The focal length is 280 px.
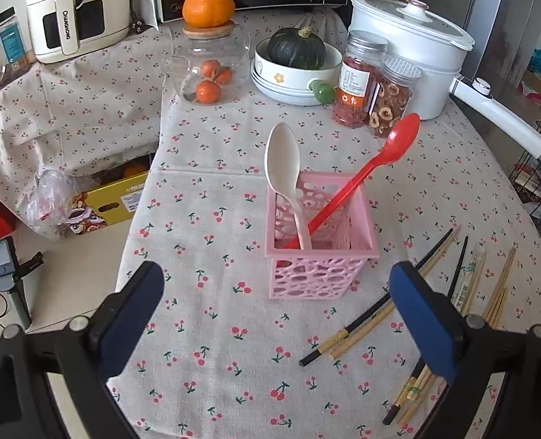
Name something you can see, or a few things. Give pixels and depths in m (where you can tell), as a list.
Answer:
- red spoon [378,161]: 0.195 m
- desk [216,376]: 0.208 m
- white spoon [286,174]: 0.200 m
- pink basket [322,246]

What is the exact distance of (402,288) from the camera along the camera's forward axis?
98 millimetres

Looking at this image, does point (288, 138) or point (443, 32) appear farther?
point (443, 32)

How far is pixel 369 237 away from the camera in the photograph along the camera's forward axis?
0.182m

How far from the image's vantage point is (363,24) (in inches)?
13.13

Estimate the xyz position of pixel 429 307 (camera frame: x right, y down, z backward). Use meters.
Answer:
(0.052, 0.030, -0.077)

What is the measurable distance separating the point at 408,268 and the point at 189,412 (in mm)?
208

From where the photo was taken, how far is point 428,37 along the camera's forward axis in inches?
11.00

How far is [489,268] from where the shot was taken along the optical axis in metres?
0.266

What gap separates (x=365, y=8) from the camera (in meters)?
0.308

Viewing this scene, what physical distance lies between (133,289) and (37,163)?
0.597 metres

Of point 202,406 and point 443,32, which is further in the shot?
point 443,32

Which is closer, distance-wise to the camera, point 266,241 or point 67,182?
point 266,241

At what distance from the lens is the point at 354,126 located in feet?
1.315

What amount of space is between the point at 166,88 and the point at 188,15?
0.589 ft

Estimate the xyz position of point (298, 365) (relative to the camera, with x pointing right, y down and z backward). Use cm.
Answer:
(2.4, 12.9, -21.7)

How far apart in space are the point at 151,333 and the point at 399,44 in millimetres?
471

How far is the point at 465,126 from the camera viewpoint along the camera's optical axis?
432 millimetres
